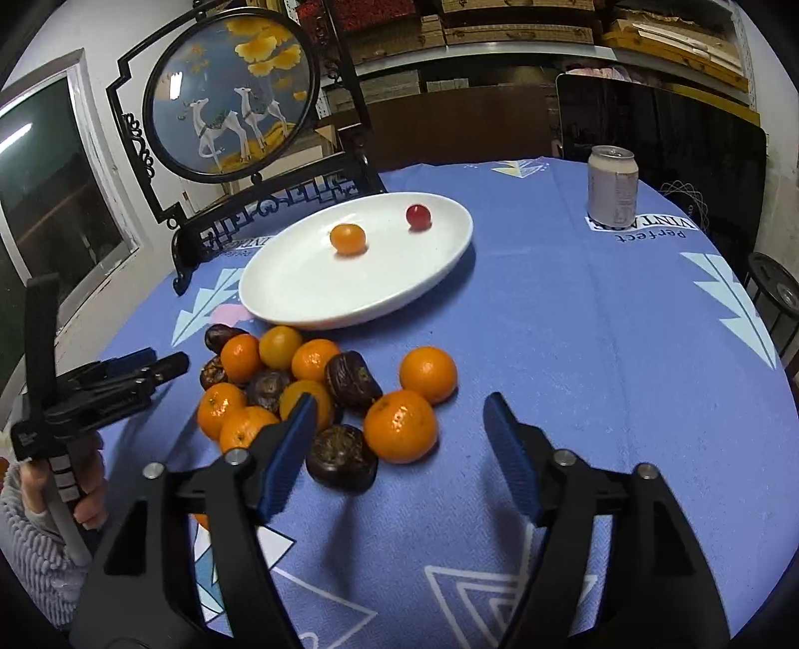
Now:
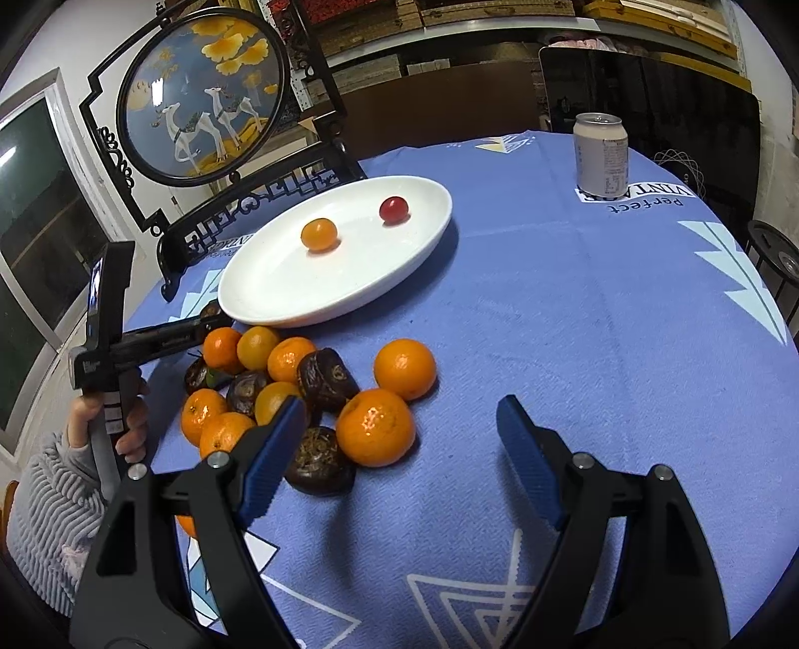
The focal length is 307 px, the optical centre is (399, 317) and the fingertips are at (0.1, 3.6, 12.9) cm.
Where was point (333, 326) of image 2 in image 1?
[356, 331]
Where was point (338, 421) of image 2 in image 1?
[366, 418]
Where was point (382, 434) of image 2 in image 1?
[410, 432]
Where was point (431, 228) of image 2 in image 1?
[454, 244]
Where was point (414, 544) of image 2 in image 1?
[432, 537]
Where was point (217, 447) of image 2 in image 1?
[240, 440]
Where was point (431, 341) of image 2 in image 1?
[452, 351]
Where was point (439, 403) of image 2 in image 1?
[458, 408]
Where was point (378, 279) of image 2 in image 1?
[406, 289]
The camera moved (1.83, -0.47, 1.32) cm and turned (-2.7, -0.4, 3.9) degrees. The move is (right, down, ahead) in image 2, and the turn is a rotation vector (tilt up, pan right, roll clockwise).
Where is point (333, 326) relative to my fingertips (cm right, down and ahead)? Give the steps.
In image 1: (356, 331)
Lens distortion: small
Without the rotation = (356, 331) rotated by (2.7, 0.4, -3.9) degrees = (359, 319)
Parallax in x = 359 − 333 = 26 px
Pixels from centre = 359 − 399 = -40 px
Depth = (focal length × move right − pixels from centre × move ahead) ÷ parallax = (307 × 1.83 − (-40) × 1.32) ÷ 26 = (561.81 − (-52.8)) ÷ 26 = 614.61 ÷ 26 = 23.6 cm
Right of the camera = (x − centre x) × depth ÷ focal length = (333 − 399) × 23.6 ÷ 307 = -5.1 cm
Down from the camera = (y − centre y) × depth ÷ focal length = (326 − 317) × 23.6 ÷ 307 = 0.7 cm
Offset = (right, down, depth) − fingertips = (-5.1, 0.7, 23.6) − (0.1, 3.6, 12.9) = (-5.2, -2.9, 10.7) cm
If I closed now, would that point be between the fingertips? no
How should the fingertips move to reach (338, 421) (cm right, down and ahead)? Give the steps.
In image 1: (366, 418)
Lens distortion: too large to triangulate
Estimated depth ≈ 14.8 cm
Right of the camera ≈ -3.1 cm
Down from the camera ≈ 5.3 cm
Offset = (right, down, depth) − fingertips = (-3.1, 5.3, 14.8) − (0.1, 3.6, 12.9) = (-3.2, 1.7, 1.9) cm
If I closed now, would that point be between the fingertips? no
